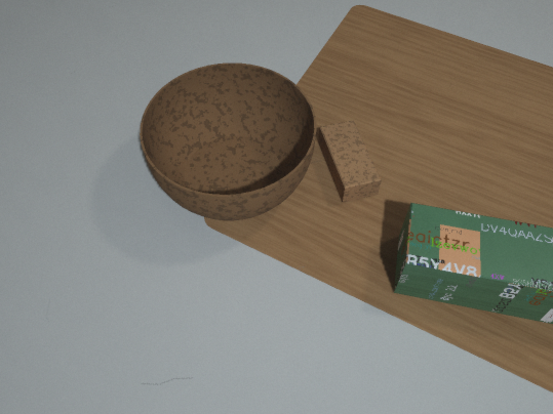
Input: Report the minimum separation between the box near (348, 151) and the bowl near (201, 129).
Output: 0.017 metres
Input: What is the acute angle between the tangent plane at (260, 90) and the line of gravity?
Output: 10°
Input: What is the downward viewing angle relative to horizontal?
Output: 58°
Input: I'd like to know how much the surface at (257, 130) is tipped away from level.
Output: 48°
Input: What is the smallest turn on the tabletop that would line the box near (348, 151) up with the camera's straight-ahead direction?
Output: 16°
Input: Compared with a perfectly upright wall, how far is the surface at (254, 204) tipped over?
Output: 5°
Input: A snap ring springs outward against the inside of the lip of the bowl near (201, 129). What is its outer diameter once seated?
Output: 0.102 metres
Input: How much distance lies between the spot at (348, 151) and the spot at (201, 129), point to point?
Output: 0.102 metres
